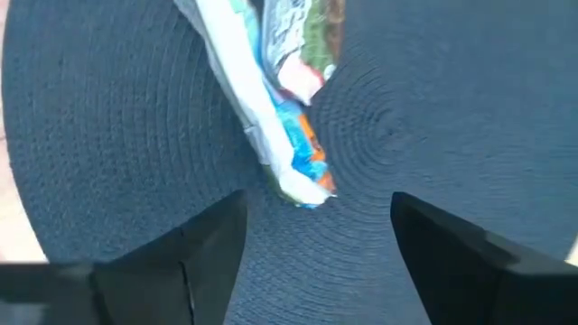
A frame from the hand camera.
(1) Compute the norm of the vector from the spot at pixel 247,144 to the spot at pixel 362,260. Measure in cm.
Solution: Approximately 10.4 centimetres
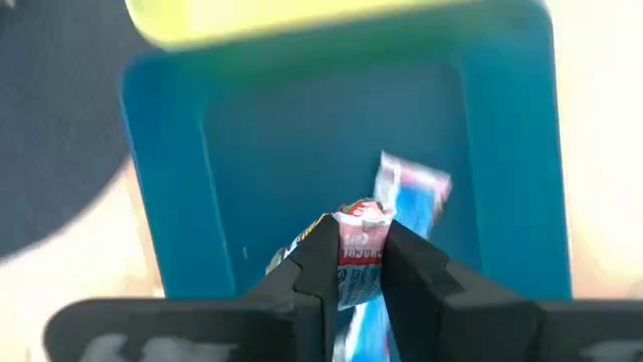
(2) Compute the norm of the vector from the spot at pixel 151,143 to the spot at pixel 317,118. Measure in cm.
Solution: Approximately 9.7 centimetres
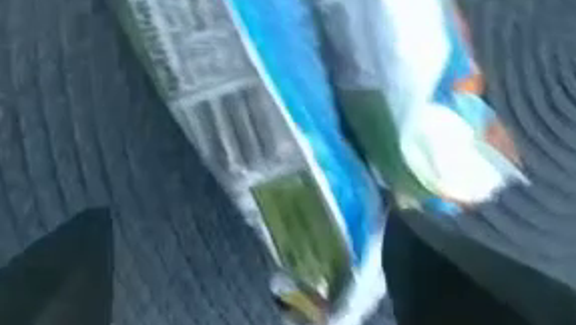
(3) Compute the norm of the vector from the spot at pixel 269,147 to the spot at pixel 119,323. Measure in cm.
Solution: Approximately 5.4 centimetres
